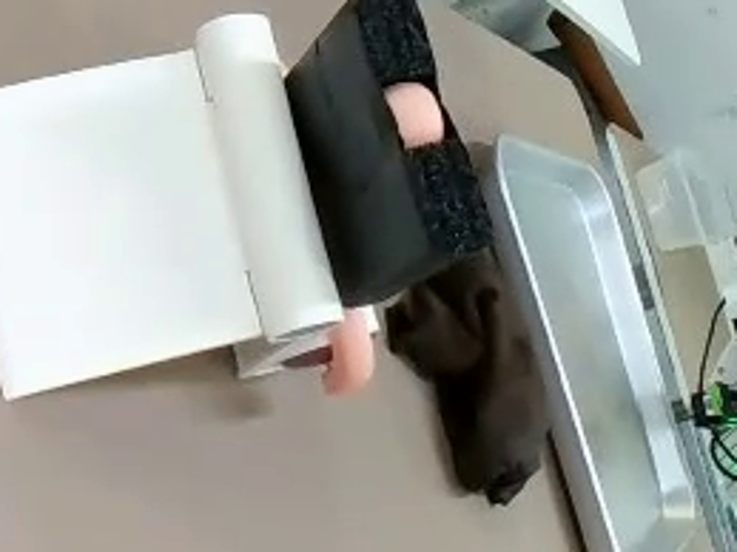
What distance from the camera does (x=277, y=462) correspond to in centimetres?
43.0

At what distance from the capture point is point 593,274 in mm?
936

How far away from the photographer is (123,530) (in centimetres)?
34.0

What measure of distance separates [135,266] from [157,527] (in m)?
0.095

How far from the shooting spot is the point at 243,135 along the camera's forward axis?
1.089 feet

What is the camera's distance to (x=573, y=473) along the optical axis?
2.314 ft

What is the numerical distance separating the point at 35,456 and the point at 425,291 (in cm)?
29.0

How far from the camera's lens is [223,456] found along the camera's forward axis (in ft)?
1.315

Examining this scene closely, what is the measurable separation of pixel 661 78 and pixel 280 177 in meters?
3.898

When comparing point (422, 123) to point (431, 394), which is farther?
point (431, 394)

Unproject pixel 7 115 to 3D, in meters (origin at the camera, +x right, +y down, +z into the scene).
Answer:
(-0.121, -0.055, 0.331)

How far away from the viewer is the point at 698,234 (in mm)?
2431

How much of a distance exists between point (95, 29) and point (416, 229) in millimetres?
200

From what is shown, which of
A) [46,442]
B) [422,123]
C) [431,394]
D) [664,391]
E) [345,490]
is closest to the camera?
[422,123]

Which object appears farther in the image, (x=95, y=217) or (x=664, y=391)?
(x=664, y=391)

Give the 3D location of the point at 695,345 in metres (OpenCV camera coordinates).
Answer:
(0.716, 0.148, 2.188)

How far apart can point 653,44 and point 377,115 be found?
395.1 centimetres

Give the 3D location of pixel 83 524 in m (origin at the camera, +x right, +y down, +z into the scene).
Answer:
(-0.095, 0.080, 0.326)

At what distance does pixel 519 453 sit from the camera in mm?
599

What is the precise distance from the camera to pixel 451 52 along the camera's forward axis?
787mm

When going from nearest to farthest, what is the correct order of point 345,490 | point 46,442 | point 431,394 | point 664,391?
point 46,442, point 345,490, point 431,394, point 664,391

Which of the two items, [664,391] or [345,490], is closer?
[345,490]

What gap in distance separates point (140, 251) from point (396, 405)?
236mm
